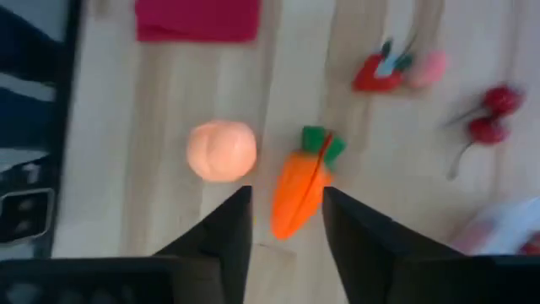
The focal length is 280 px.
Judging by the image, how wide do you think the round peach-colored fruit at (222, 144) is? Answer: About 5.7 centimetres.
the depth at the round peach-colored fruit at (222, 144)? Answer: Somewhere near 22.7 centimetres.
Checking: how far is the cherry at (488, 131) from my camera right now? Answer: Close to 22.0 centimetres.
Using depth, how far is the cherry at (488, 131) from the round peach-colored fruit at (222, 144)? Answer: Approximately 21.7 centimetres.
